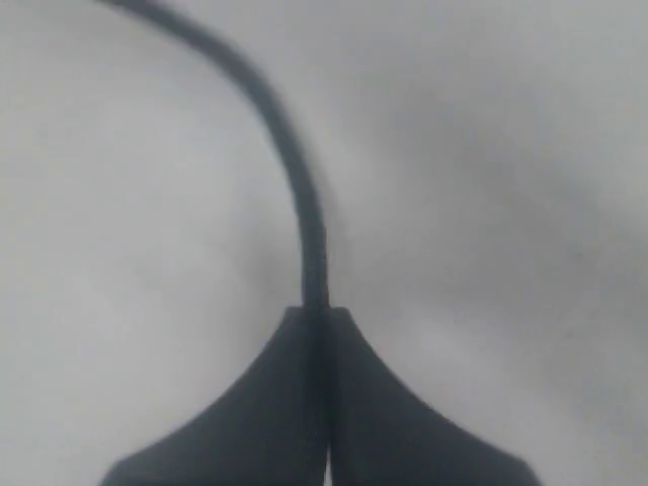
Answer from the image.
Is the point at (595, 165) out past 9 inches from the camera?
No

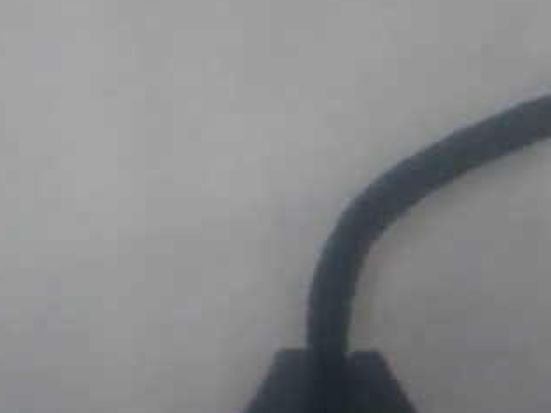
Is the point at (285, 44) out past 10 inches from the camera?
No

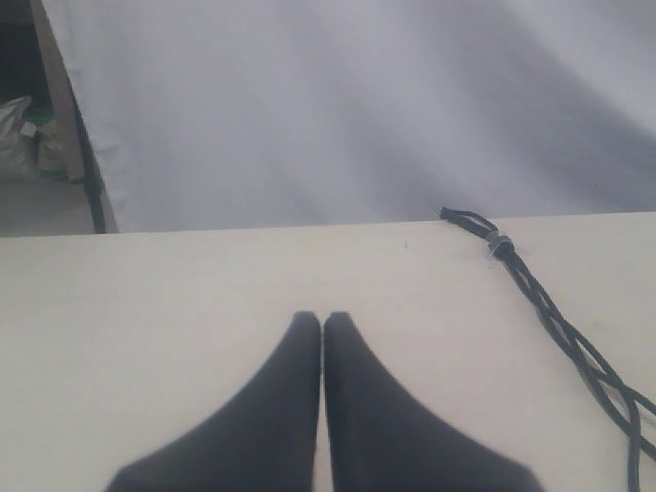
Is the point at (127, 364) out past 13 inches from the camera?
Yes

